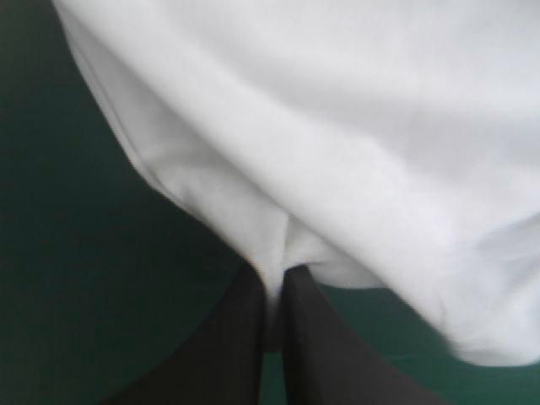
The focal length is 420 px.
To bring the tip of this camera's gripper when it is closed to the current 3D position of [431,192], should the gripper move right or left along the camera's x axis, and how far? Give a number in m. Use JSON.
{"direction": "right", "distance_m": 0.052}

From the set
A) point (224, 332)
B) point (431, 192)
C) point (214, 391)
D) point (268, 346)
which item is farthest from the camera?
point (431, 192)

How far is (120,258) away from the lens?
0.14m

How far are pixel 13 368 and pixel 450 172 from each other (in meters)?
0.16

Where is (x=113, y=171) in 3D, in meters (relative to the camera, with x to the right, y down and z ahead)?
(-0.048, -0.003, 0.129)

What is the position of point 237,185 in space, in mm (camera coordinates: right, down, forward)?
(-9, 1, 121)

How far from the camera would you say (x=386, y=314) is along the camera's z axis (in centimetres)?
15.3

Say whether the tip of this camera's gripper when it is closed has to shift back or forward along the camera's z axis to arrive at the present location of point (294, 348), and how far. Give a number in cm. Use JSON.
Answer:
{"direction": "back", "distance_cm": 4.0}

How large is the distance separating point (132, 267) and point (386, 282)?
8.4 centimetres

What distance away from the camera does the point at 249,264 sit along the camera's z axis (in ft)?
0.38

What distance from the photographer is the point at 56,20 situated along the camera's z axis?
4.47 inches

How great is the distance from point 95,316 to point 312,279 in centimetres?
8.1

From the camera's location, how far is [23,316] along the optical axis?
14.1 cm

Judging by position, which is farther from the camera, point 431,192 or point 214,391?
point 431,192

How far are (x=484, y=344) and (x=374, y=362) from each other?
106 mm

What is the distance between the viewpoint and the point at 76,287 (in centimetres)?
14.0

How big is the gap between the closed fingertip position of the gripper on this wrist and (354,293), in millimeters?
40

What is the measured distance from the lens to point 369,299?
150 millimetres

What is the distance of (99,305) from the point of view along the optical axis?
14.2 cm

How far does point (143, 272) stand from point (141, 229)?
0.58 inches

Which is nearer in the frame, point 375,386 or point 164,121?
point 375,386

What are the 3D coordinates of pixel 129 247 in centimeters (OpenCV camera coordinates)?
(-4.6, 2.1, 13.8)

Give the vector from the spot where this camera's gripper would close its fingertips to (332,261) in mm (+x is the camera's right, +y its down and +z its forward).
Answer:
(19, -7, 10)

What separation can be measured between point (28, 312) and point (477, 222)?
154 mm

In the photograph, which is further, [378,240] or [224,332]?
[378,240]

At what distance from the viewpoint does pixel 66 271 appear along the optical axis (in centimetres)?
13.8

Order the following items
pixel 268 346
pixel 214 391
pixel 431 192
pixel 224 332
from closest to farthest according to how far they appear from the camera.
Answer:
pixel 214 391 → pixel 224 332 → pixel 268 346 → pixel 431 192
